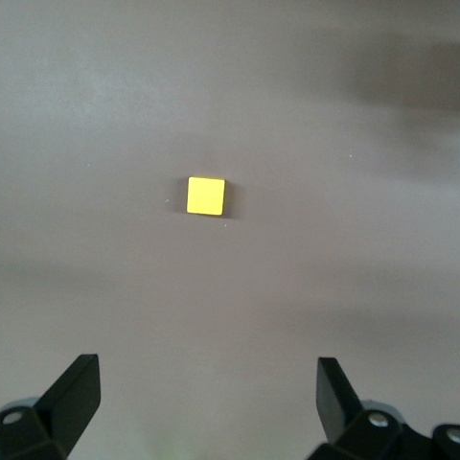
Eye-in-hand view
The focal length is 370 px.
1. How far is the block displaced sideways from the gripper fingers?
1.1 in to the left
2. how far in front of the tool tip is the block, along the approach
14.4 in
